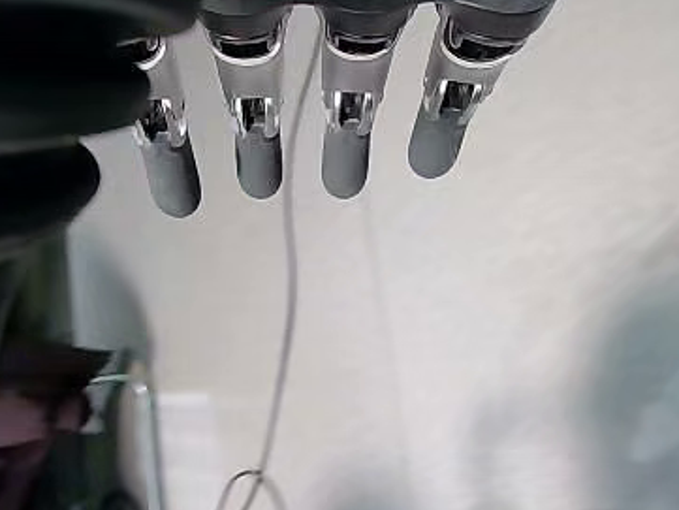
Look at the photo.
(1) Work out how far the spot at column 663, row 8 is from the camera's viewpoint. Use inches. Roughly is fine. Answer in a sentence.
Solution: The range from the camera to the spot at column 663, row 8 is 21 inches.
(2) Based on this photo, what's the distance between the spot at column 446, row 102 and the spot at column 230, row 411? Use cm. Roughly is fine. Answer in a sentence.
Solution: Measured point to point, the spot at column 446, row 102 and the spot at column 230, row 411 are 82 centimetres apart.
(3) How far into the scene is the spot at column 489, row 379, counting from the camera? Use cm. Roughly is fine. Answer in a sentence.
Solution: The spot at column 489, row 379 has a depth from the camera of 62 centimetres.
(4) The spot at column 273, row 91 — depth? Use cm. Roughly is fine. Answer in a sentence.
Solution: From where the picture was taken, the spot at column 273, row 91 is about 16 centimetres away.
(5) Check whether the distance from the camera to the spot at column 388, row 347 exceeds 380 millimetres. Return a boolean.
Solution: true
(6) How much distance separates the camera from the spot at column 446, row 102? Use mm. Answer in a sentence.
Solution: In camera coordinates, the spot at column 446, row 102 has a depth of 164 millimetres.
